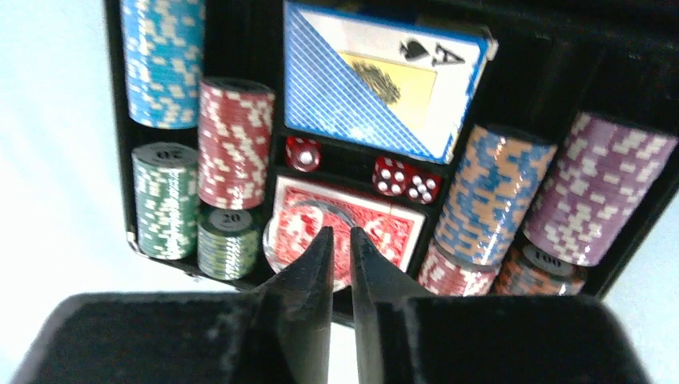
> gripper aperture needed for the red die at [303, 148]? Round it.
2 cm
> From the camera, how far is the red die at [303, 148]?
A) 20 cm
B) 9 cm
A)
